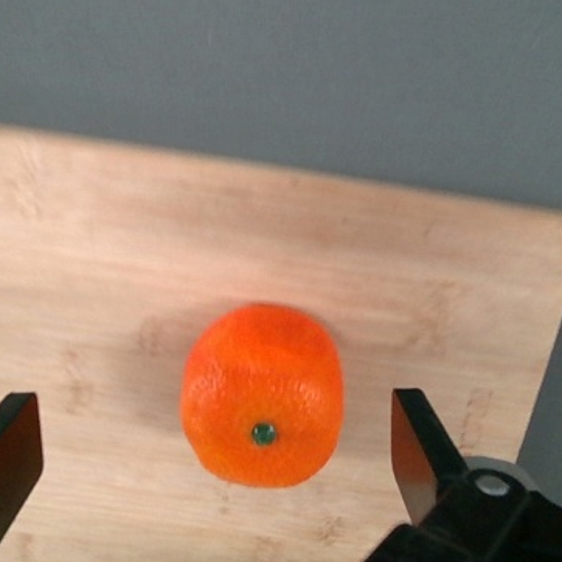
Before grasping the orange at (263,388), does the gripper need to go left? no
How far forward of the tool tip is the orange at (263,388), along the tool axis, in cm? 5.9 cm forward.
